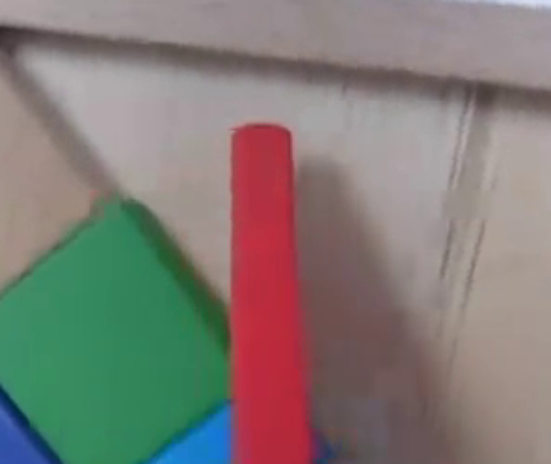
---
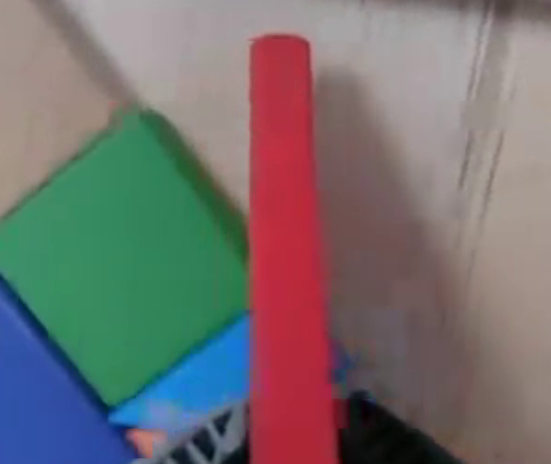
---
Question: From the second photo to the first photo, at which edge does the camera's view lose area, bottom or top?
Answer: bottom

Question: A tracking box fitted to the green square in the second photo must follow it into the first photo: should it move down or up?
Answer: down

